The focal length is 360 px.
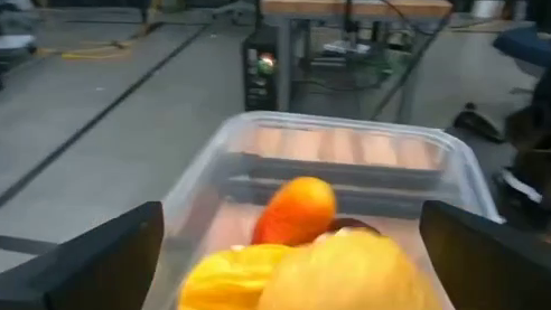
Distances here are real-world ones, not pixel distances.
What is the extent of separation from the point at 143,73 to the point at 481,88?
106.66 inches

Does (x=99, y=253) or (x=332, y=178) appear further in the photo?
(x=332, y=178)

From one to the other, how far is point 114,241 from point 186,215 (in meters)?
0.139

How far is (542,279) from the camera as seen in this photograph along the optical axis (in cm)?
7.0

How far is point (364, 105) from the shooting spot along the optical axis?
88.77 inches

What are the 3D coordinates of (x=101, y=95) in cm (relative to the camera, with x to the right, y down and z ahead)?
(-136.4, -46.5, 278.7)

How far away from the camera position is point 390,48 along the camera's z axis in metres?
2.917

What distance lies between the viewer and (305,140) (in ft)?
0.974

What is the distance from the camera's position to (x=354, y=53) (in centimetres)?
286.5

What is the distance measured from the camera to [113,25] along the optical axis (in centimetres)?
438.5

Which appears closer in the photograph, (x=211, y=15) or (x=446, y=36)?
(x=446, y=36)

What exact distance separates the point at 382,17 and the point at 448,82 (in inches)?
61.22

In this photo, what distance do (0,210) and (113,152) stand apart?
62.4cm

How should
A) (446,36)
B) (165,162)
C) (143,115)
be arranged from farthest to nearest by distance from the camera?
1. (446,36)
2. (143,115)
3. (165,162)

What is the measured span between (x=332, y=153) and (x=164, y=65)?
10.972 ft

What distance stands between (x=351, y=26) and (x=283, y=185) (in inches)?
53.73

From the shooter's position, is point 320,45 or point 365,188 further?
point 320,45

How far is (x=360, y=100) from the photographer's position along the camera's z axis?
7.602 ft

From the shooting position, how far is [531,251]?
0.253 ft

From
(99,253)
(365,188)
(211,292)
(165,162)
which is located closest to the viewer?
(99,253)

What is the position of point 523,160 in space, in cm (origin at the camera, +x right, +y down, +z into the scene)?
(26.0, 0.6, 38.5)

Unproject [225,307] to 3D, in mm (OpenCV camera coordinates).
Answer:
(-27, 82, 194)

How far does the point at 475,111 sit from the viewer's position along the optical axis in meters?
0.531
